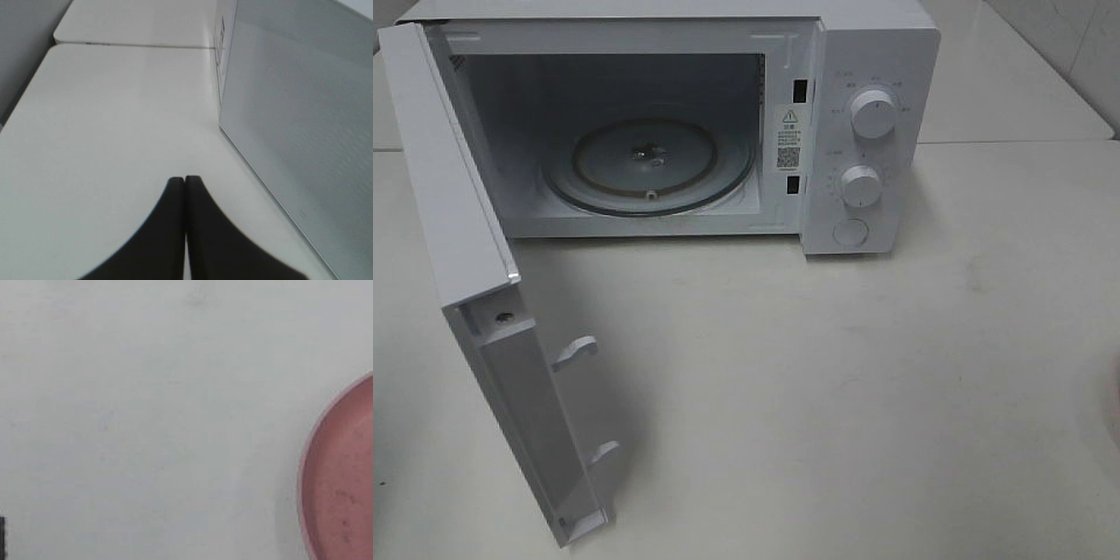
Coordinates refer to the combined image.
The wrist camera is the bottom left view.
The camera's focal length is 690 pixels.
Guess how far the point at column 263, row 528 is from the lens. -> 38.4 centimetres
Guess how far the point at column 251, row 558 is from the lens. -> 37.5 centimetres
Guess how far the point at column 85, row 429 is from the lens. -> 43.7 centimetres
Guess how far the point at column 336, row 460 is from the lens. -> 39.2 centimetres
